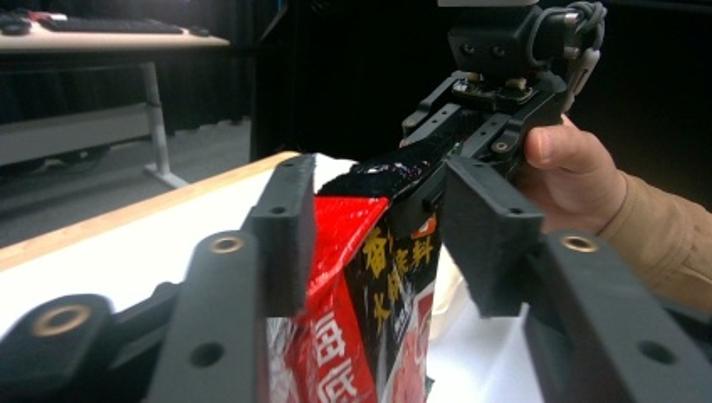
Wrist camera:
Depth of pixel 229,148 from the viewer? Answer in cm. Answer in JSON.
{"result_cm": 232.4}
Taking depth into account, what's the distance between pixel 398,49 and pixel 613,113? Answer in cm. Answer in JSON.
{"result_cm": 70.0}
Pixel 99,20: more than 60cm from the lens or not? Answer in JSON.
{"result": true}
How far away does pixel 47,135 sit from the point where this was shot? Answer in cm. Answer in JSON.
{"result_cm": 145.5}
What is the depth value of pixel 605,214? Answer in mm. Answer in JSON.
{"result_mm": 249}
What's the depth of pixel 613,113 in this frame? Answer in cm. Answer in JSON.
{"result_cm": 95.0}
